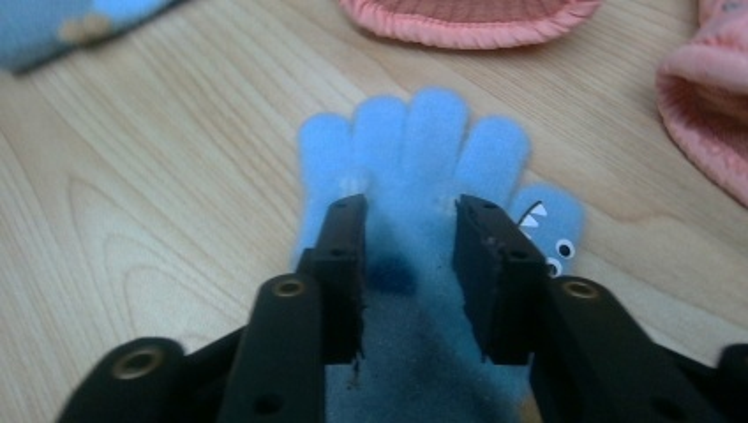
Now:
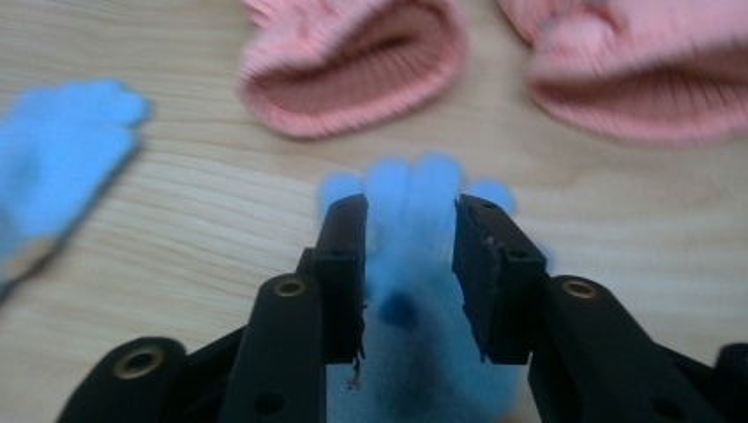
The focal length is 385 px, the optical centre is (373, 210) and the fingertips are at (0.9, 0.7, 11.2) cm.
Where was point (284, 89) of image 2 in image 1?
out of view
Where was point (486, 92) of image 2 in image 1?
[604, 74]
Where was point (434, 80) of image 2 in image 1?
[543, 27]
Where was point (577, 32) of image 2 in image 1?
out of view
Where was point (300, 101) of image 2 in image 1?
out of view
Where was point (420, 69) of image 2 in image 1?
[532, 7]
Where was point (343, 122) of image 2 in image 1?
[414, 32]
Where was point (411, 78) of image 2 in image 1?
[516, 13]
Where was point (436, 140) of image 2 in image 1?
[507, 97]
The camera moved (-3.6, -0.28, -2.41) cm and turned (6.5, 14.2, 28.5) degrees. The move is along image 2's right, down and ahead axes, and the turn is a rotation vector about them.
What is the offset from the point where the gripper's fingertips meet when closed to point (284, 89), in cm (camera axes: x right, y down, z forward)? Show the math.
In image 1: out of view, so can't triangulate
Depth ≈ 15.7 cm
Right of the camera = (x - centre x) × depth / focal length = (284 - 373) × 15.7 / 385 = -3.6 cm
Down from the camera = (y - centre y) × depth / focal length = (89 - 210) × 15.7 / 385 = -4.9 cm
Offset = (right, down, depth) - fingertips = (-3.6, -4.9, 15.7) - (0.9, 0.7, 11.2) = (-4.5, -5.6, 4.5) cm
Between the fingers? no
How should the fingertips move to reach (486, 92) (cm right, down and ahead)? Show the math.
In image 1: (604, 74)
Lens distortion: small
Without the rotation = (604, 74) rotated by (-6.5, -14.2, -28.5) degrees = (417, 69)
Parallax in x = 417 - 486 = -69 px
Pixels from centre = 417 - 373 = 44 px
Depth = (focal length × move right - pixels from centre × move ahead) / parallax = (385 × (-3.6) - 44 × (-2.41)) / (-69) = (-1386 - (-106.04)) / (-69) = -1279.96 / (-69) = 18.6 cm
Right of the camera = (x - centre x) × depth / focal length = (486 - 373) × 18.6 / 385 = 5.5 cm
Down from the camera = (y - centre y) × depth / focal length = (92 - 210) × 18.6 / 385 = -5.7 cm
Offset = (right, down, depth) - fingertips = (5.5, -5.7, 18.6) - (0.9, 0.7, 11.2) = (4.6, -6.4, 7.4) cm
Between the fingers? no
